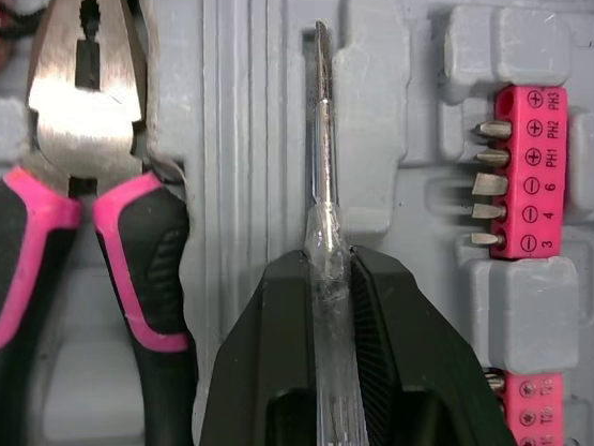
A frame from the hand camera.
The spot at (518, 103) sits 11 centimeters from the camera.
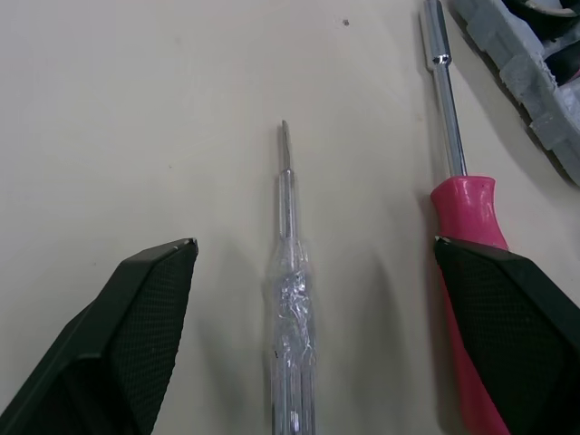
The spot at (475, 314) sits 8 centimeters from the camera.
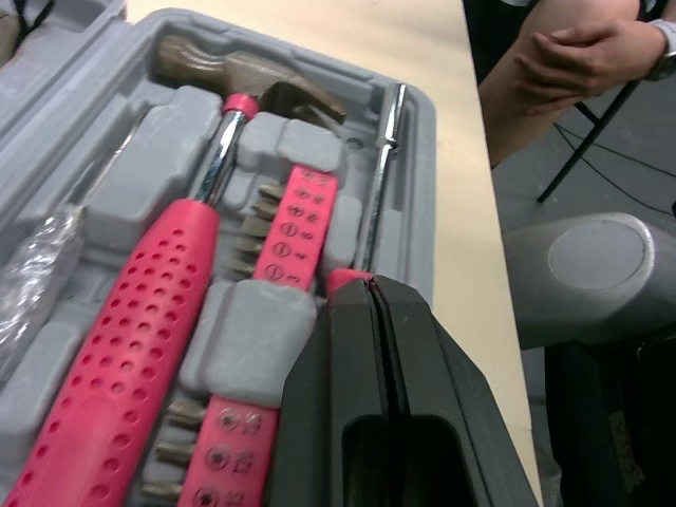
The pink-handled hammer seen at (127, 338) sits 9 centimeters from the camera.
